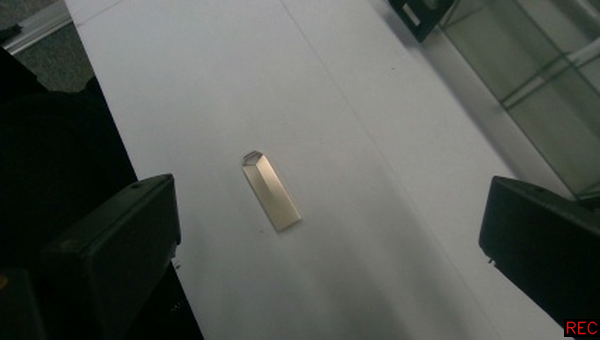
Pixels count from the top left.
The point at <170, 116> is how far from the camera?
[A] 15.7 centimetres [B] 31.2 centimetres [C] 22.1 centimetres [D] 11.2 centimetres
[A]
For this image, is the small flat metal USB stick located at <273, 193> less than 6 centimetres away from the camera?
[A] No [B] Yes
[A]
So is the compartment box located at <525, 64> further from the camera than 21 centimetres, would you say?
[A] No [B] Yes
[A]
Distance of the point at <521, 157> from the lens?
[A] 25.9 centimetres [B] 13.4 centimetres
[B]
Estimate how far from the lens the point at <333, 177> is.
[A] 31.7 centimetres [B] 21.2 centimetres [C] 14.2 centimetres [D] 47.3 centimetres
[C]
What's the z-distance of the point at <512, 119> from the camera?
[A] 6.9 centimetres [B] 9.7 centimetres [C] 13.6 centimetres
[C]
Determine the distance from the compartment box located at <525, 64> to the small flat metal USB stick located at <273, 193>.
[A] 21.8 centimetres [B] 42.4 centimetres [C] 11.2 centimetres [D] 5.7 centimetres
[C]
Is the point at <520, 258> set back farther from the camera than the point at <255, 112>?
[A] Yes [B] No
[B]
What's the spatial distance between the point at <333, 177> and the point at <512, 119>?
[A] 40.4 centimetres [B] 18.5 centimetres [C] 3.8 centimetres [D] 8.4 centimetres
[D]
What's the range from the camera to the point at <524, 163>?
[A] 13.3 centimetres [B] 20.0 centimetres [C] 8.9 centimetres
[A]
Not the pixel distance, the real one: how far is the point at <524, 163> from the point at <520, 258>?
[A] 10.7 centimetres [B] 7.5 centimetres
[B]
